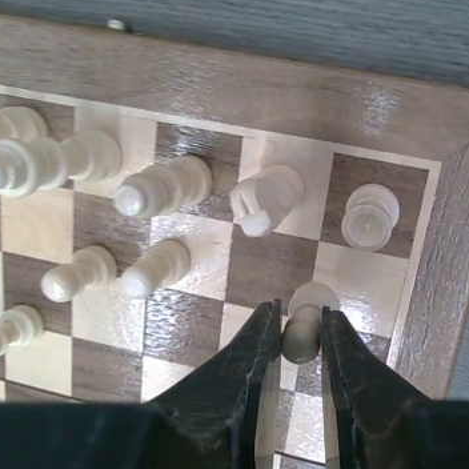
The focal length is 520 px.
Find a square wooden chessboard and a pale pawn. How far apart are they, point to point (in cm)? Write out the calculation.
Square wooden chessboard: at (247, 112), depth ≈ 16.9 cm
Pale pawn: at (89, 271), depth ≈ 18.1 cm
Difference across the image ≈ 7.6 cm
Depth difference = 18.1 - 16.9 = 1.2 cm
Distance = √(difference across the image² + depth difference²) = √(7.6² + 1.2²) = 7.7 cm
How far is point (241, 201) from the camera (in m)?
0.14
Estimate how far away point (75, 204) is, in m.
0.19
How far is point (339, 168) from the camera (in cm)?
16.9
